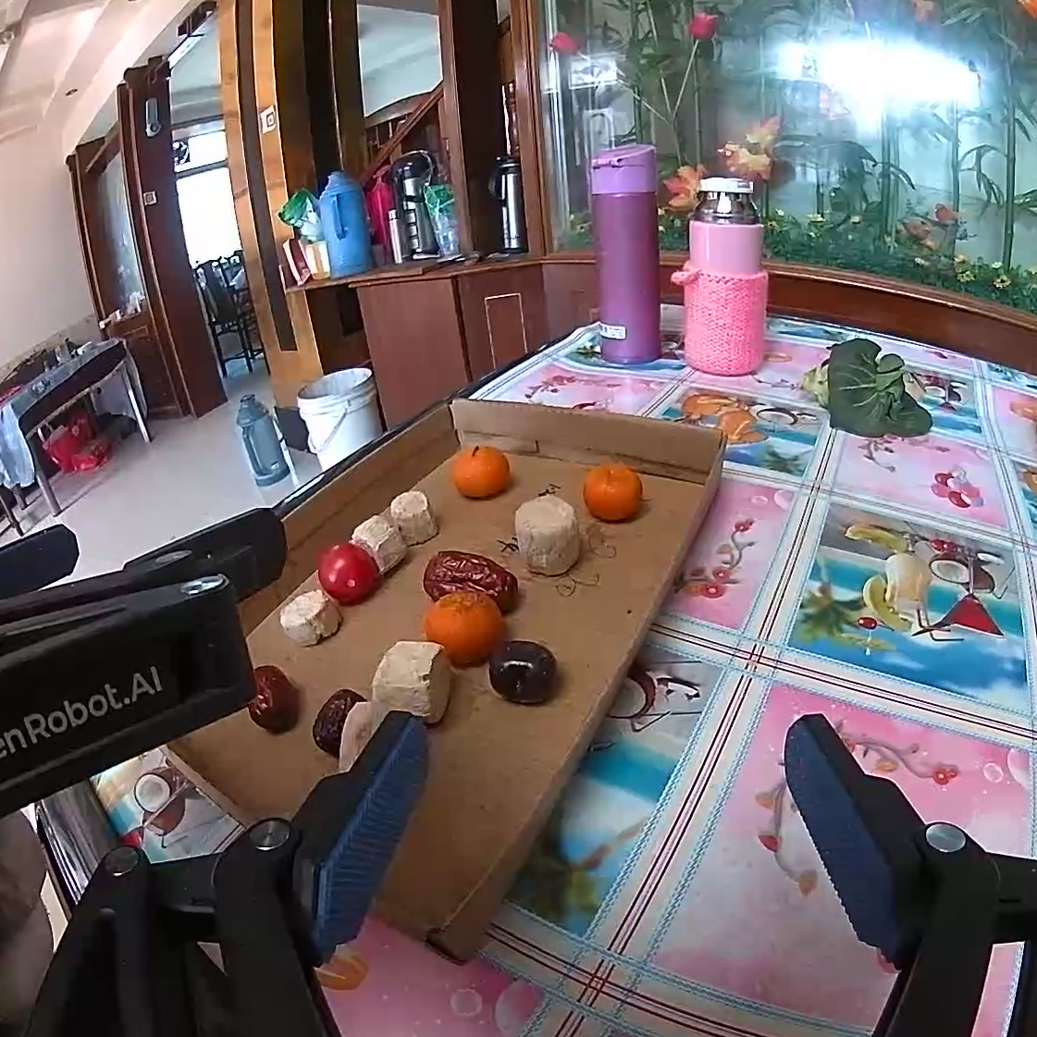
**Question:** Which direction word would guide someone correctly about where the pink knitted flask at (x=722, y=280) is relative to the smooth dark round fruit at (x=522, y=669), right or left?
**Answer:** right

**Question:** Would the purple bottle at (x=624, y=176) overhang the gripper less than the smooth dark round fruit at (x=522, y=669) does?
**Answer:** no

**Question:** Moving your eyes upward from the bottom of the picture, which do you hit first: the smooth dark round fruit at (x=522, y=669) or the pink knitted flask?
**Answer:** the smooth dark round fruit

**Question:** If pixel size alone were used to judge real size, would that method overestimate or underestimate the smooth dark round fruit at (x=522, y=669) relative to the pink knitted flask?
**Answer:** overestimate

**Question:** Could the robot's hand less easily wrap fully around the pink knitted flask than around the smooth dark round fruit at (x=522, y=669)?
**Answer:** yes

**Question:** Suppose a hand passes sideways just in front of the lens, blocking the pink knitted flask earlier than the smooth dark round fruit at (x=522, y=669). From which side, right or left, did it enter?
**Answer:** right

